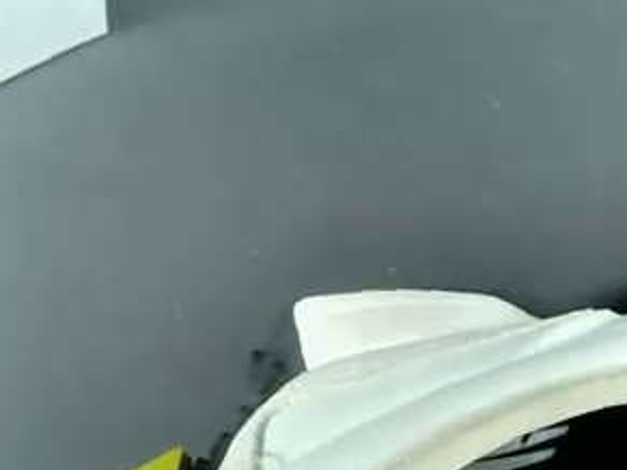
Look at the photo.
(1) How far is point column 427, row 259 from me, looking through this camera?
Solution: 6.5 inches
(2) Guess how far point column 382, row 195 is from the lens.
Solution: 6.7 inches
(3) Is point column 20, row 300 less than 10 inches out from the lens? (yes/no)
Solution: Yes
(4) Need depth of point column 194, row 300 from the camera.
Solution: 6.6 inches
